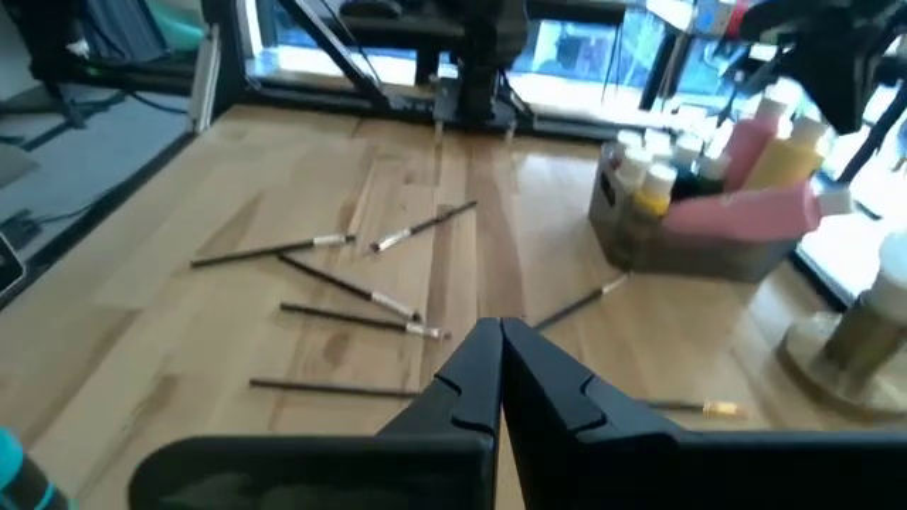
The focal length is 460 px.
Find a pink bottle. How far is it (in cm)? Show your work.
Pixel: (754, 132)
Edges: (731, 132), (762, 152)
Size in the image = √((762 − 731)² + (152 − 132)²) = 37 px
True size ≈ 3.5 cm
Distance = focal length × true size / size in the image = 460 × 3.5 / 37 = 43.5 cm
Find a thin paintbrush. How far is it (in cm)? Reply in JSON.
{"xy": [407, 233], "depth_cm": 47.4}
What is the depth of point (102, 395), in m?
0.29
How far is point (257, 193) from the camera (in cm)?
50.0
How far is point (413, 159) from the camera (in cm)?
60.9
